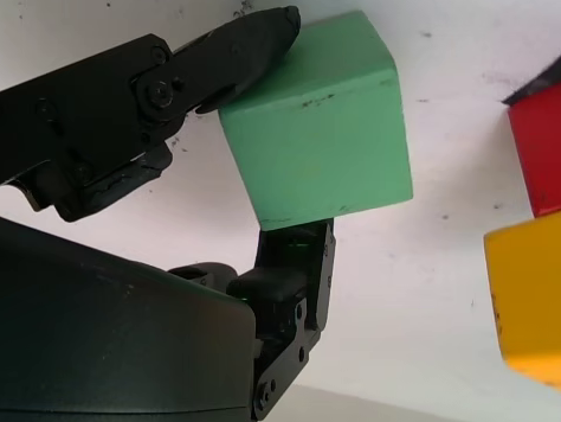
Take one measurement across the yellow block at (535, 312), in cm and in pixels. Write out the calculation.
True span: about 4.9 cm
Edge pixels: (535, 219), (535, 379)
Apparent span = 379 - 219 = 160 px
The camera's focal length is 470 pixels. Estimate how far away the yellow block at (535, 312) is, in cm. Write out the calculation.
Depth = focal length * true span / apparent span = 470 * 4.9 / 160 = 14.4 cm
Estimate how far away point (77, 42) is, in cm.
17.9
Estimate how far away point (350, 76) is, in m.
0.11
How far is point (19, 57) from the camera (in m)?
0.19
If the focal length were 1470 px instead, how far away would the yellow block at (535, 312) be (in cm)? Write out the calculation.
Depth = focal length * true span / apparent span = 1470 * 4.9 / 160 = 45.0 cm
